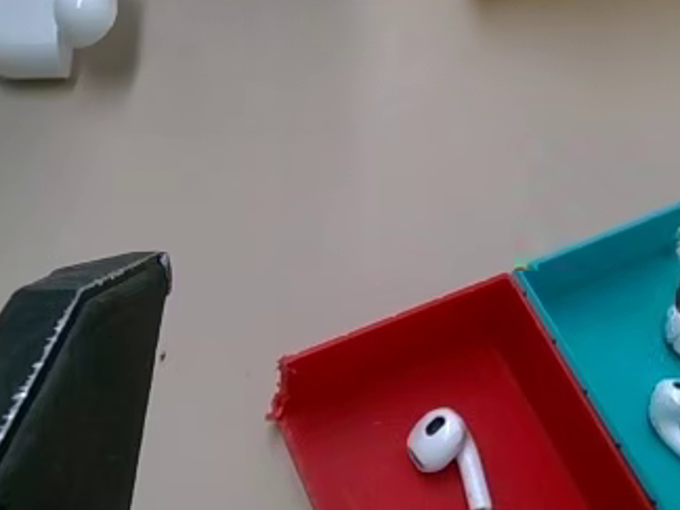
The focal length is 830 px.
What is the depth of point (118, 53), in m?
0.299
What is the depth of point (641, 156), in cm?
29.6
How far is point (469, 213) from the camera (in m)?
0.276
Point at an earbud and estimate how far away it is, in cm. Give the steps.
Position in the image: (437, 441)
Endpoints: (418, 421), (487, 491)
Size in pixels = sqrt((487 - 418)**2 + (491 - 421)**2) = 98 px
True size ~ 2.6 cm
Depth = focal length * true size / size in pixels = 830 * 2.6 / 98 = 22.0 cm
